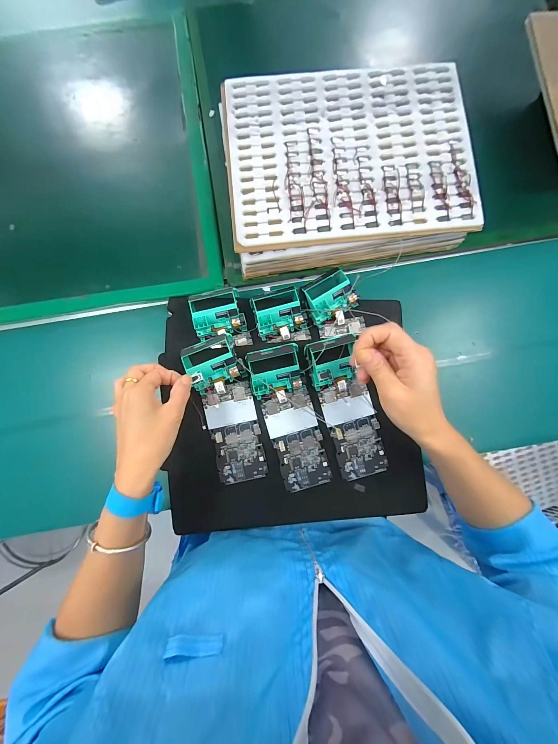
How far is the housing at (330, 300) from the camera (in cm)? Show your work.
Endpoints: (330, 273), (357, 335)
True size ~ 9.5 cm
Size in pixels = sqrt((357 - 330)**2 + (335 - 273)**2) = 68 px
Focal length ~ 290 px
Depth = focal length * true size / size in pixels = 290 * 9.5 / 68 = 40.5 cm
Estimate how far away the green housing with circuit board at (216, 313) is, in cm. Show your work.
Endpoints: (223, 289), (235, 345)
True size ~ 8.1 cm
Size in pixels = sqrt((235 - 223)**2 + (345 - 289)**2) = 57 px
Depth = focal length * true size / size in pixels = 290 * 8.1 / 57 = 41.2 cm
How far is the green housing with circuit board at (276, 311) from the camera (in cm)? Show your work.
Endpoints: (273, 290), (285, 341)
True size ~ 7.3 cm
Size in pixels = sqrt((285 - 273)**2 + (341 - 290)**2) = 52 px
Depth = focal length * true size / size in pixels = 290 * 7.3 / 52 = 40.7 cm
